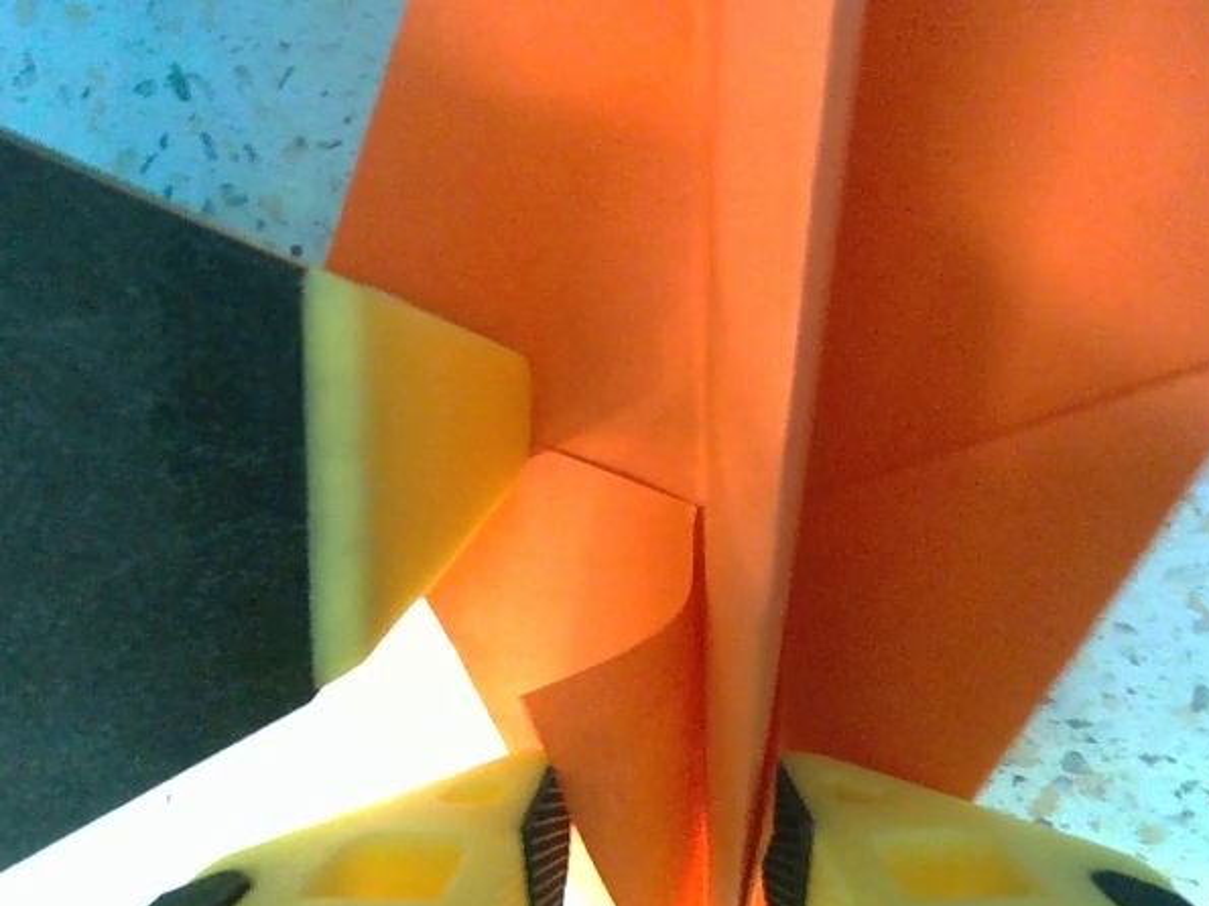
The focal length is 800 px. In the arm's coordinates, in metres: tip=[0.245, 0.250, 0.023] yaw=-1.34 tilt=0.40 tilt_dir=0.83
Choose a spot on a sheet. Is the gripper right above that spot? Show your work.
Sheet: pixel (976, 303)
Spot straight below the gripper: (665, 789)
Gap right in the picture ≈ 0.033 m
Gap up in the picture ≈ 0.056 m
Picture right, in the arm's axes = (cos(yaw), sin(yaw)) = (cos(-1.34), sin(-1.34)) = (0.229, -0.973)
Picture up, in the arm's axes = (-sin(yaw), cos(yaw)) = (0.973, 0.229)
Move = gap right · picture right + gap up · picture up = 0.033 · (0.229, -0.973) + 0.056 · (0.973, 0.229) = (0.062, -0.019) m
Target = tip + move = (0.245, 0.250) + (0.062, -0.019) = (0.307, 0.231) m
Distance to move = √(0.062² + (-0.019)²) = 0.065 m
Lined up (within 0.02 m)? 0.065 ≥ 0.02, so no
